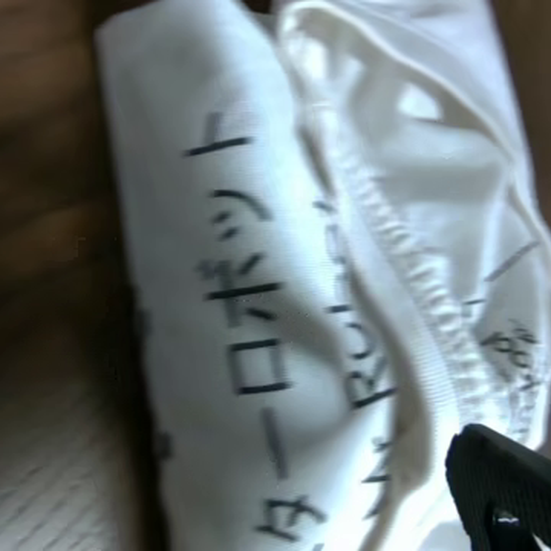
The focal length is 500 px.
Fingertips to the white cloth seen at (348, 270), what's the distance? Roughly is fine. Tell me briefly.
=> Looks like 2 in.
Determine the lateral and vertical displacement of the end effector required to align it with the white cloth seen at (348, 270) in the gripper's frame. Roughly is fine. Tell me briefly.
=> It's 1 in to the right and 1 in up.
